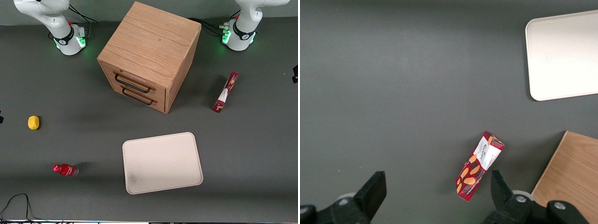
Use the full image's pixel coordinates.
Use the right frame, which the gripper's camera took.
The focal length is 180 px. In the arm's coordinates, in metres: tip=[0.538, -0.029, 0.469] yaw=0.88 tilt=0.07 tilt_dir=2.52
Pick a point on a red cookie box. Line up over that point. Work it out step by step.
Red cookie box: pixel (479, 165)
Where the gripper would land: (446, 116)
Error right in the picture ≈ 0.102 m
Error up in the picture ≈ -0.148 m
Picture right, in the arm's axes = (cos(yaw), sin(yaw)) = (cos(0.88), sin(0.88)) = (0.637, 0.771)
Picture up, in the arm's axes = (-sin(yaw), cos(yaw)) = (-0.771, 0.637)
Move = error right · picture right + error up · picture up = 0.102 · (0.637, 0.771) + (-0.148) · (-0.771, 0.637) = (0.179, -0.016) m
Goal = tip + move = (0.538, -0.029) + (0.179, -0.016) = (0.717, -0.045) m
Length of the move = √(0.179² + (-0.016)²) = 0.180 m
Already lined up (within 0.02 m)? 0.180 ≥ 0.02, so no
